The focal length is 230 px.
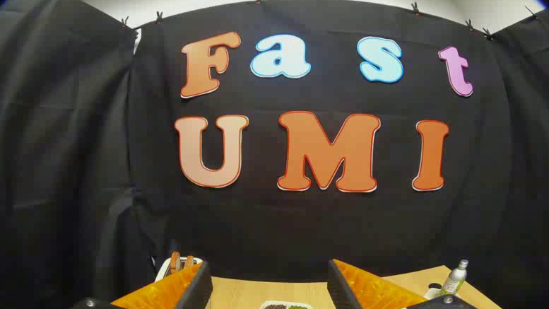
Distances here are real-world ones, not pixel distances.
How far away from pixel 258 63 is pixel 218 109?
0.843 ft

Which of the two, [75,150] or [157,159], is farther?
[157,159]

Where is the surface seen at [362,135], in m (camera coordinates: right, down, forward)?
(0.310, -0.081, 0.780)

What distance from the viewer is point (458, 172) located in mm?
718

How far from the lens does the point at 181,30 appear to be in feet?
2.878

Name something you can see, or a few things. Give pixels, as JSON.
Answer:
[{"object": "small bottle", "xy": [455, 277]}, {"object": "light-coloured container", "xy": [177, 267]}]

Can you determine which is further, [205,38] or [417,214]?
[205,38]

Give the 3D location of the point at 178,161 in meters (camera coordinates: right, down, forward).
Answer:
(-0.397, 0.029, 0.902)

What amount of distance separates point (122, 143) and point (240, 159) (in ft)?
1.851

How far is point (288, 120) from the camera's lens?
0.818m

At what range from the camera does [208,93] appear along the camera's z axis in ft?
2.841

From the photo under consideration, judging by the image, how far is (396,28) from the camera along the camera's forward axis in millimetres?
739

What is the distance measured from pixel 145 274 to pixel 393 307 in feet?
4.050

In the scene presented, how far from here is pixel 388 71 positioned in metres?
0.755

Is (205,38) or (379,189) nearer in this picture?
(379,189)

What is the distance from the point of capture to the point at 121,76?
851 mm

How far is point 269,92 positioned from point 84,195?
2.940ft

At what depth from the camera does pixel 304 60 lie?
0.804 metres
